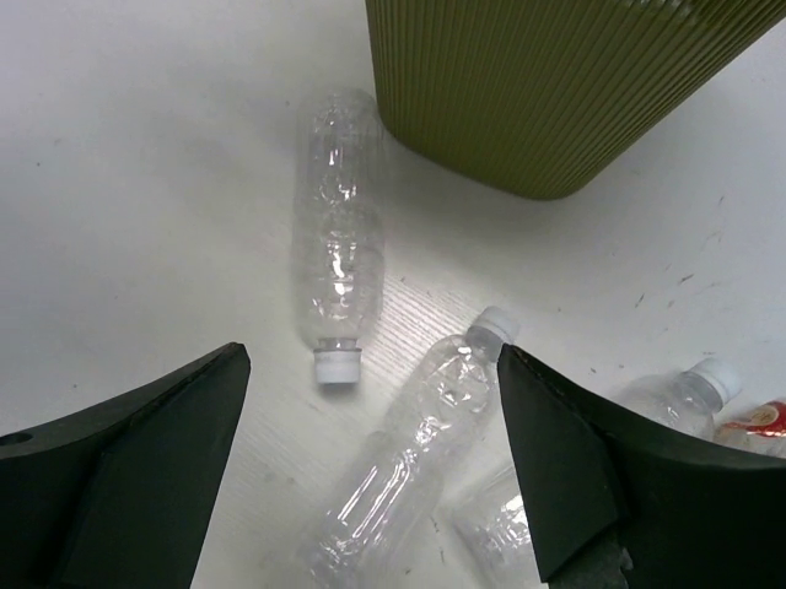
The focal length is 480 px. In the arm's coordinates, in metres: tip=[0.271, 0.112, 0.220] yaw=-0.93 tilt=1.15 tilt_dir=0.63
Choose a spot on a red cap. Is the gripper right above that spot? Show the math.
Red cap: at (760, 423)
Spot straight below the gripper: (374, 398)
Gap right in the image ≈ 0.257 m
Gap up in the image ≈ -0.017 m
Image right, in the arm's axes = (cos(yaw), sin(yaw)) = (cos(-0.93), sin(-0.93)) = (0.598, -0.802)
Image up, in the arm's axes = (-sin(yaw), cos(yaw)) = (0.802, 0.598)
Move = gap right · image right + gap up · image up = 0.257 · (0.598, -0.802) + (-0.017) · (0.802, 0.598) = (0.140, -0.216) m
Target = tip + move = (0.271, 0.112) + (0.140, -0.216) = (0.411, -0.104) m
Distance to move = √(0.140² + (-0.216)²) = 0.257 m
Lined up (within 0.02 m)? 0.257 ≥ 0.02, so no
